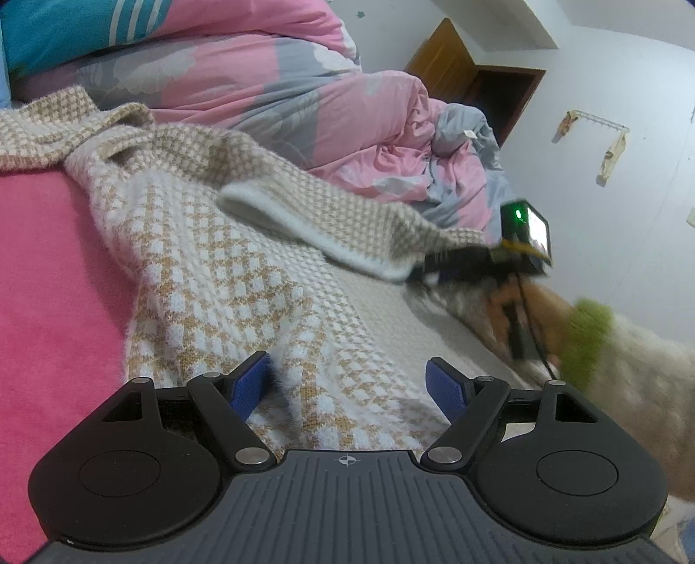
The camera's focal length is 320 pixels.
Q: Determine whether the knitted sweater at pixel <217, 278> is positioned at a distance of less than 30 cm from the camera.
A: yep
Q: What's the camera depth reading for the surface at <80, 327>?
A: The depth is 10.4 cm.
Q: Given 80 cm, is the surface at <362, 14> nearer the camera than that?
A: nope
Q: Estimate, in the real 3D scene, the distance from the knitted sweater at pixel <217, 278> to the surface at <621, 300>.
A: approx 160.6 cm
